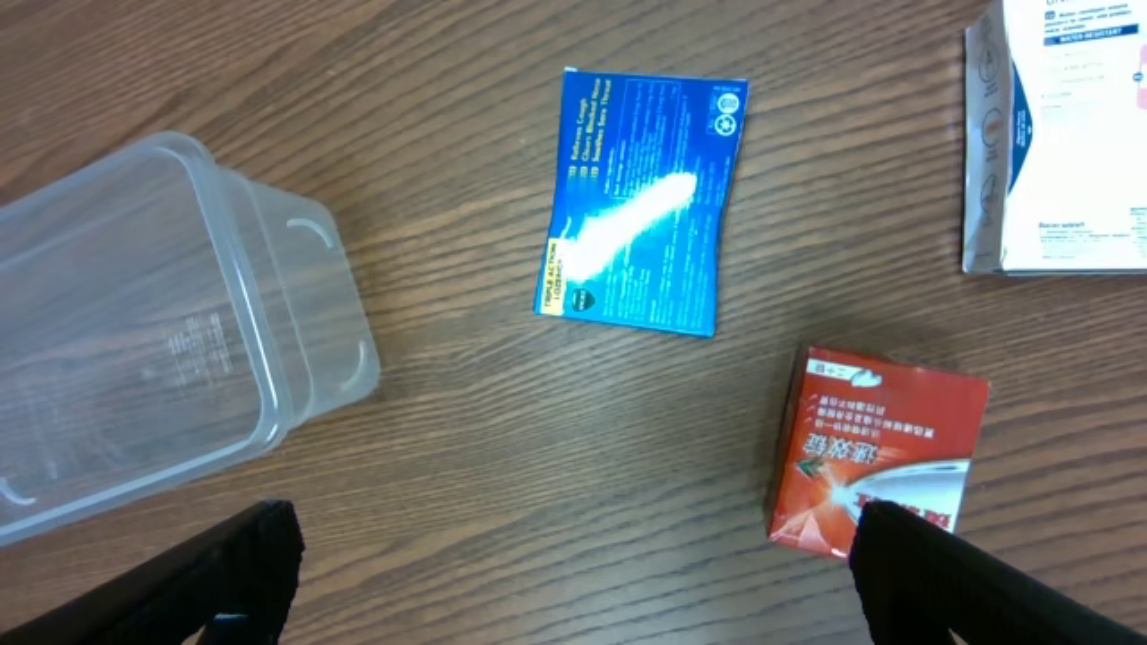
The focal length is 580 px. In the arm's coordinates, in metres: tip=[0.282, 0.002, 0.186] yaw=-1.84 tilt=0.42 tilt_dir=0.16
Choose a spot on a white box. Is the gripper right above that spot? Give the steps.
White box: at (1058, 51)
Spot straight below the gripper: (643, 372)
Gap right in the picture ≈ 0.156 m
Gap up in the picture ≈ 0.131 m
Picture right, in the arm's axes = (cos(yaw), sin(yaw)) = (cos(-1.84), sin(-1.84)) = (-0.266, -0.964)
Picture up, in the arm's axes = (-sin(yaw), cos(yaw)) = (0.964, -0.266)
Move = gap right * picture right + gap up * picture up = 0.156 * (-0.266, -0.964) + 0.131 * (0.964, -0.266) = (0.085, -0.185) m
Goal = tip + move = (0.282, 0.002) + (0.085, -0.185) = (0.367, -0.183) m
Length of the move = sqrt(0.085^2 + (-0.185)^2) = 0.204 m
Lined up (within 0.02 m)? 0.204 >= 0.02, so no
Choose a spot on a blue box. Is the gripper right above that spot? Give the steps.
Blue box: at (651, 126)
Spot straight below the gripper: (643, 372)
Gap right in the picture ≈ 0.004 m
Gap up in the picture ≈ 0.112 m
Picture right, in the arm's axes = (cos(yaw), sin(yaw)) = (cos(-1.84), sin(-1.84)) = (-0.266, -0.964)
Picture up, in the arm's axes = (-sin(yaw), cos(yaw)) = (0.964, -0.266)
Move = gap right * picture right + gap up * picture up = 0.004 * (-0.266, -0.964) + 0.112 * (0.964, -0.266) = (0.107, -0.034) m
Goal = tip + move = (0.282, 0.002) + (0.107, -0.034) = (0.389, -0.032) m
Length of the move = sqrt(0.107^2 + (-0.034)^2) = 0.112 m
Lined up (within 0.02 m)? 0.112 >= 0.02, so no
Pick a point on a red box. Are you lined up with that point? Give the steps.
Red box: at (882, 420)
Spot straight below the gripper: (643, 372)
Gap right in the picture ≈ 0.100 m
Gap up in the picture ≈ -0.012 m
Picture right, in the arm's axes = (cos(yaw), sin(yaw)) = (cos(-1.84), sin(-1.84)) = (-0.266, -0.964)
Picture up, in the arm's axes = (-sin(yaw), cos(yaw)) = (0.964, -0.266)
Move = gap right * picture right + gap up * picture up = 0.100 * (-0.266, -0.964) + (-0.012) * (0.964, -0.266) = (-0.038, -0.093) m
Goal = tip + move = (0.282, 0.002) + (-0.038, -0.093) = (0.244, -0.091) m
Length of the move = sqrt((-0.038)^2 + (-0.093)^2) = 0.100 m
Lined up (within 0.02 m)? 0.100 >= 0.02, so no
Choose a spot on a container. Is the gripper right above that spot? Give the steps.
Container: at (185, 330)
Spot straight below the gripper: (643, 372)
Gap right in the picture ≈ -0.271 m
Gap up in the picture ≈ 0.016 m
Picture right, in the arm's axes = (cos(yaw), sin(yaw)) = (cos(-1.84), sin(-1.84)) = (-0.266, -0.964)
Picture up, in the arm's axes = (-sin(yaw), cos(yaw)) = (0.964, -0.266)
Move = gap right * picture right + gap up * picture up = -0.271 * (-0.266, -0.964) + 0.016 * (0.964, -0.266) = (0.088, 0.257) m
Goal = tip + move = (0.282, 0.002) + (0.088, 0.257) = (0.370, 0.259) m
Length of the move = sqrt(0.088^2 + 0.257^2) = 0.272 m
Lined up (within 0.02 m)? 0.272 >= 0.02, so no
